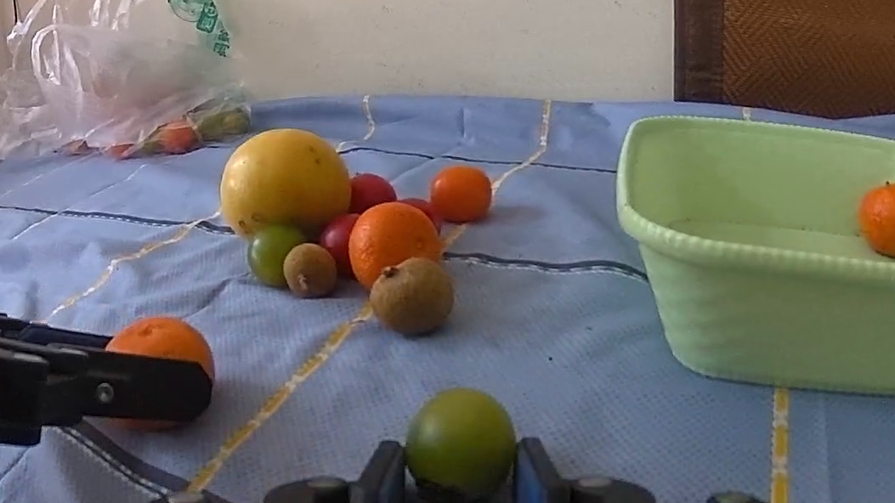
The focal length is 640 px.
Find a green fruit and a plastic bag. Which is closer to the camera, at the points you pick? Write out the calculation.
Green fruit: pixel (459, 446), depth ≈ 13.7 cm
Plastic bag: pixel (113, 51), depth ≈ 47.4 cm
Depths: 13.7 < 47.4
Closer to the camera: green fruit
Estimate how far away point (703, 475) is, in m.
0.16
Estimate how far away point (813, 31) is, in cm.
37.2
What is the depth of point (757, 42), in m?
0.40
